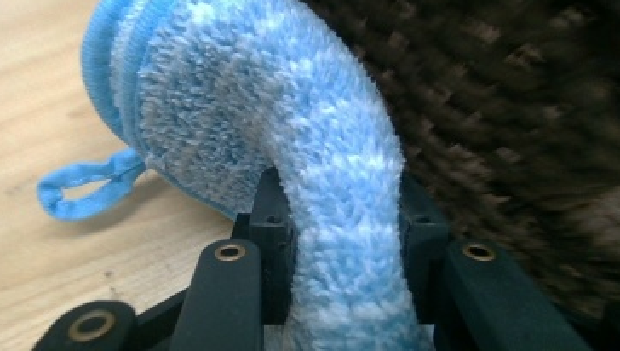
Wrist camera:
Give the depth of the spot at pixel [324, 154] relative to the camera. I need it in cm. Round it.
8 cm
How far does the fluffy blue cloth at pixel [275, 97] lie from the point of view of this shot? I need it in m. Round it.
0.08 m
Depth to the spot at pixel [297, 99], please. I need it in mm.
78 mm
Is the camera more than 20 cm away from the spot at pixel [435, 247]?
Nope
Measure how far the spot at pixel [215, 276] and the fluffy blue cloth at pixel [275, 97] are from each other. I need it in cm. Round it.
4 cm
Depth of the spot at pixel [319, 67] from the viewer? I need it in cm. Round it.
8 cm
